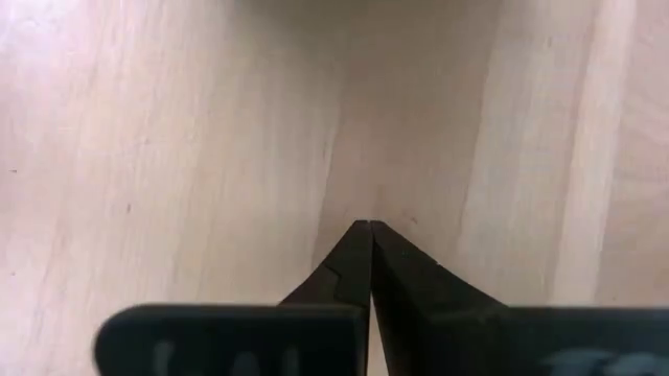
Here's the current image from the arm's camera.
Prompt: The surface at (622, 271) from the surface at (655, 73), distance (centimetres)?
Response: approx. 6.4 centimetres

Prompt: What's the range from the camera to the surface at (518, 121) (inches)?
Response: approx. 4.1 inches

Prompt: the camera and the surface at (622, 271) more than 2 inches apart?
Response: yes

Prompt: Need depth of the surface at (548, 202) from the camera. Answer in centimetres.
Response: approx. 10.2 centimetres

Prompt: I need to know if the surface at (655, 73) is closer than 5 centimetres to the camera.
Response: no

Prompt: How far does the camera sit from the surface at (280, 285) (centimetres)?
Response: approx. 10.5 centimetres

